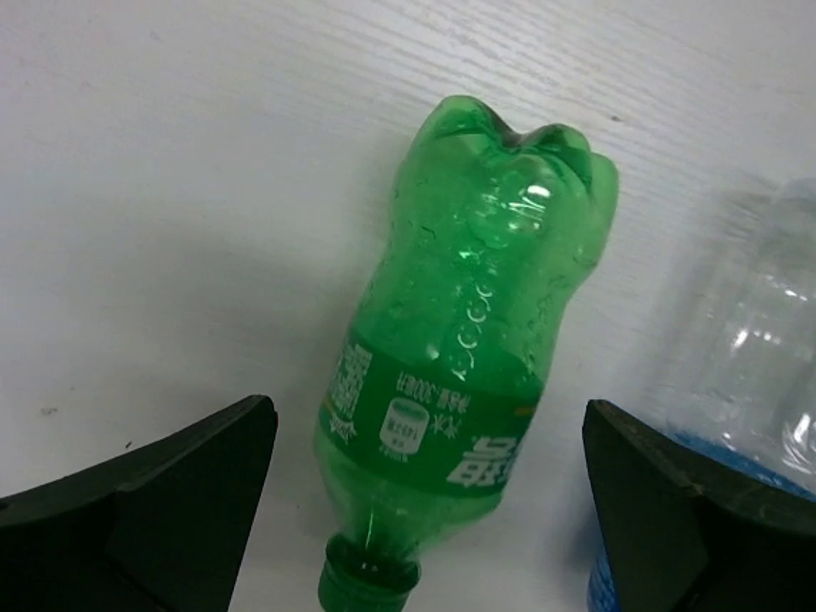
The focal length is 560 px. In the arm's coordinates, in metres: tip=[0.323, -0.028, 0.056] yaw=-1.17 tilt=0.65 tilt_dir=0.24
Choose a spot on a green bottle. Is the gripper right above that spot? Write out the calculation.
Green bottle: pixel (457, 385)
Going straight down, the gripper lands at: (425, 410)
Error right in the image ≈ 0.007 m
Error up in the image ≈ 0.010 m
Image right, in the arm's axes = (cos(yaw), sin(yaw)) = (cos(-1.17), sin(-1.17)) = (0.390, -0.921)
Image up, in the arm's axes = (-sin(yaw), cos(yaw)) = (0.921, 0.390)
Move = error right × image right + error up × image up = 0.007 × (0.390, -0.921) + 0.010 × (0.921, 0.390) = (0.012, -0.003) m
Goal = tip + move = (0.323, -0.028) + (0.012, -0.003) = (0.335, -0.031) m
Distance to move = √(0.012² + (-0.003)²) = 0.012 m
Lined up (within 0.02 m)? 0.012 < 0.02, so yes
